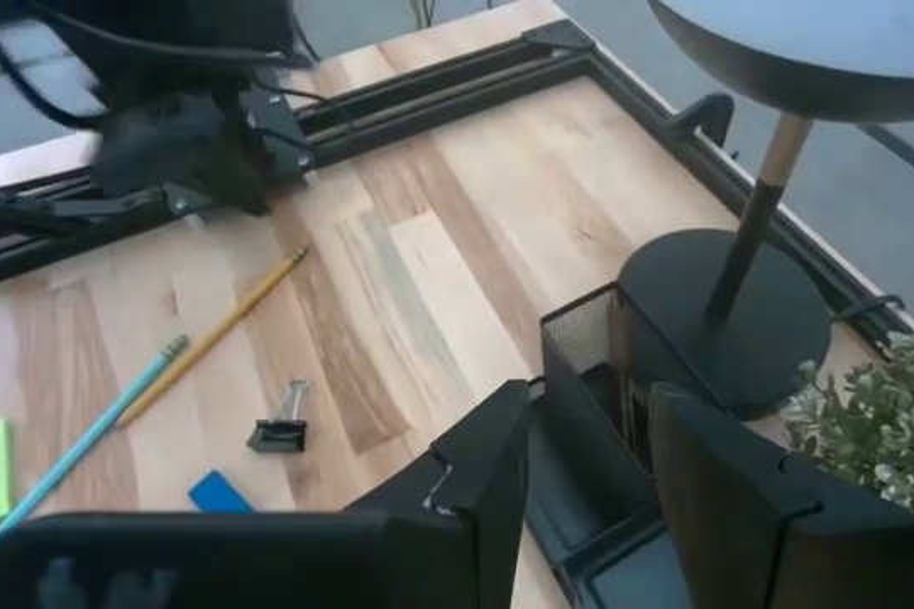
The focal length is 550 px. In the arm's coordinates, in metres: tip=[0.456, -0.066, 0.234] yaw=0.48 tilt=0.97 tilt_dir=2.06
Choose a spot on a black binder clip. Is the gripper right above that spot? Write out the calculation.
Black binder clip: at (278, 437)
Where the gripper would land: (560, 590)
Gap right in the picture ≈ -0.185 m
Gap up in the picture ≈ 0.089 m
Picture right, in the arm's axes = (cos(yaw), sin(yaw)) = (cos(0.48), sin(0.48)) = (0.887, 0.462)
Picture up, in the arm's axes = (-sin(yaw), cos(yaw)) = (-0.462, 0.887)
Move = gap right × picture right + gap up × picture up = -0.185 × (0.887, 0.462) + 0.089 × (-0.462, 0.887) = (-0.205, -0.007) m
Target = tip + move = (0.456, -0.066) + (-0.205, -0.007) = (0.251, -0.073) m
Length of the move = √((-0.205)² + (-0.007)²) = 0.205 m
Lined up (within 0.02 m)? 0.205 ≥ 0.02, so no
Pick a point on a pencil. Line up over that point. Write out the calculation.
Pencil: at (203, 345)
Where the gripper would land: (560, 590)
Gap right in the picture ≈ -0.265 m
Gap up in the picture ≈ 0.164 m
Picture right, in the arm's axes = (cos(yaw), sin(yaw)) = (cos(0.48), sin(0.48)) = (0.887, 0.462)
Picture up, in the arm's axes = (-sin(yaw), cos(yaw)) = (-0.462, 0.887)
Move = gap right × picture right + gap up × picture up = -0.265 × (0.887, 0.462) + 0.164 × (-0.462, 0.887) = (-0.311, 0.023) m
Target = tip + move = (0.456, -0.066) + (-0.311, 0.023) = (0.145, -0.043) m
Length of the move = √((-0.311)² + 0.023²) = 0.312 m
Lined up to begin with (within 0.02 m)? 0.312 ≥ 0.02, so no
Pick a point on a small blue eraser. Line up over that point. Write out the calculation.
Small blue eraser: at (215, 496)
Where the gripper would land: (560, 590)
Gap right in the picture ≈ -0.217 m
Gap up in the picture ≈ 0.052 m
Picture right, in the arm's axes = (cos(yaw), sin(yaw)) = (cos(0.48), sin(0.48)) = (0.887, 0.462)
Picture up, in the arm's axes = (-sin(yaw), cos(yaw)) = (-0.462, 0.887)
Move = gap right × picture right + gap up × picture up = -0.217 × (0.887, 0.462) + 0.052 × (-0.462, 0.887) = (-0.217, -0.054) m
Target = tip + move = (0.456, -0.066) + (-0.217, -0.054) = (0.239, -0.120) m
Length of the move = √((-0.217)² + (-0.054)²) = 0.224 m
Lined up to begin with (within 0.02 m)? 0.224 ≥ 0.02, so no
